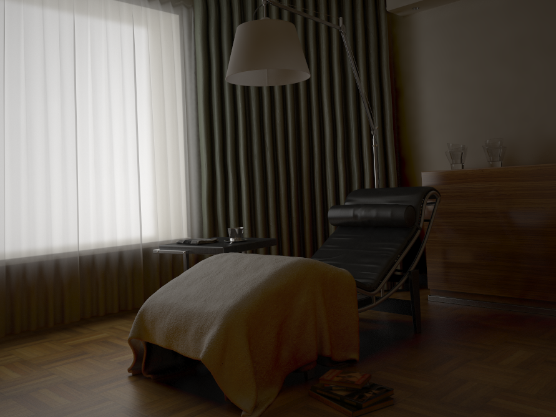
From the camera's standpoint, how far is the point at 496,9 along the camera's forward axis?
3.81 m

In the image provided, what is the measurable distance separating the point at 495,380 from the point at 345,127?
244 centimetres

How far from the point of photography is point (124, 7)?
3886mm

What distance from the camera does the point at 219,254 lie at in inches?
110

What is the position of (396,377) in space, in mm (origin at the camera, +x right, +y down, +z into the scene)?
(504, 717, 2402)

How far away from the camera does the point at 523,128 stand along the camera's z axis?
12.3 feet

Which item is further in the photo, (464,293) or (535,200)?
(464,293)

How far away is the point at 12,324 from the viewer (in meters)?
3.37

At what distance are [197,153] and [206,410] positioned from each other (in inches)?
98.1

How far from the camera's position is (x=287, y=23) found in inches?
108

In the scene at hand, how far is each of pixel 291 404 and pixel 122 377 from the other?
2.83 feet

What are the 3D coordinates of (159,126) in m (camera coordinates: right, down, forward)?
(-0.88, -0.61, 4.08)

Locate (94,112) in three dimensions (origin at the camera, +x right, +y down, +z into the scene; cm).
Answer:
(-123, -65, 369)

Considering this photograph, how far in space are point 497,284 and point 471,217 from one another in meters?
0.45

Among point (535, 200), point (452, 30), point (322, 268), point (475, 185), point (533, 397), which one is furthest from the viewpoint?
point (452, 30)

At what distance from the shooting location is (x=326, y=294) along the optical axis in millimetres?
2530

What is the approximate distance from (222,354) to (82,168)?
6.72ft

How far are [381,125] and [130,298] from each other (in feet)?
7.37

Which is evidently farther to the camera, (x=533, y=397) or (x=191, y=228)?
(x=191, y=228)

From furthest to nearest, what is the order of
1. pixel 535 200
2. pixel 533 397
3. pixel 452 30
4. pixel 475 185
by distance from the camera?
pixel 452 30, pixel 475 185, pixel 535 200, pixel 533 397

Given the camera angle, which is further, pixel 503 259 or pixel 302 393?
pixel 503 259

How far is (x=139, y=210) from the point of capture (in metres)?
3.92

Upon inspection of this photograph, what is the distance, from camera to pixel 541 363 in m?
2.49
